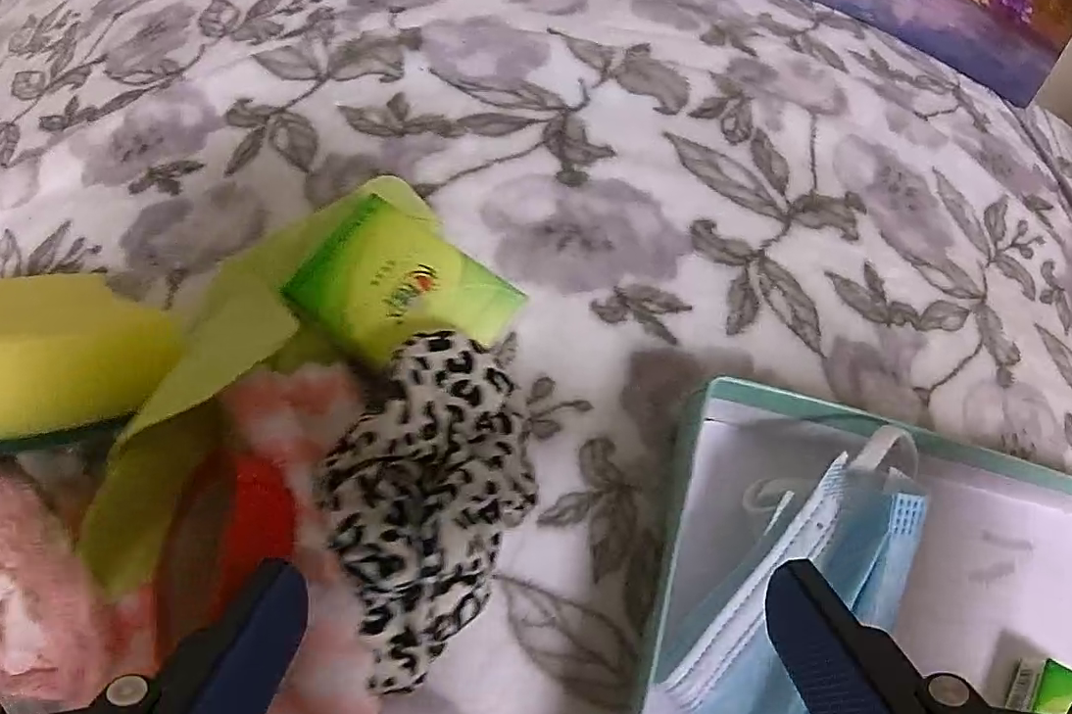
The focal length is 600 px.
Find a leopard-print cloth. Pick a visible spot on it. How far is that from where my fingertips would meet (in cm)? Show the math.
Where the fingertips would meet: pixel (531, 556), depth ≈ 13.1 cm
Leopard-print cloth: pixel (423, 489), depth ≈ 14.0 cm
Ahead = object depth − fingertip depth = 14.0 − 13.1 = 0.9 cm
Right of the fingertips ≈ -2.5 cm
Down from the fingertips ≈ -1.4 cm
Total distance = √(ahead² + right² + down²) = √(0.9² + (-2.5)² + (-1.4)²) = 3.0 cm
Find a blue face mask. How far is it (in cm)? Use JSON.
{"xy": [858, 524], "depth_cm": 14.6}
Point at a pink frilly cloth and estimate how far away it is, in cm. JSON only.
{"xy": [42, 631], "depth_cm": 10.3}
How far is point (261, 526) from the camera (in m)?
0.12
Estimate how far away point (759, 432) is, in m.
0.19
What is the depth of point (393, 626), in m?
0.13
